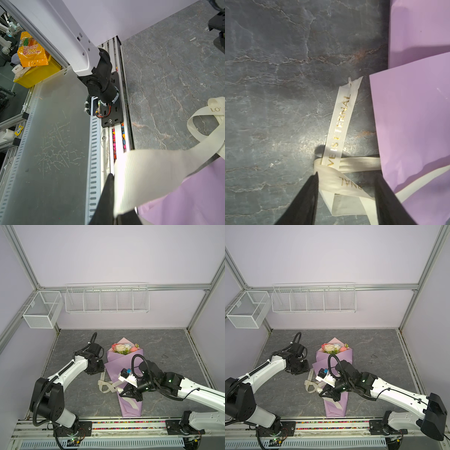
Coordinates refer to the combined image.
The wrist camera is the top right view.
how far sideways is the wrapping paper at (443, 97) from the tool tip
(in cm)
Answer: Right by 11.9 cm
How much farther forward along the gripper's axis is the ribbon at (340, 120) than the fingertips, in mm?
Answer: Roughly 86 mm
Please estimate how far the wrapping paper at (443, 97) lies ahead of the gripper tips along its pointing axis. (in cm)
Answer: Roughly 7.6 cm
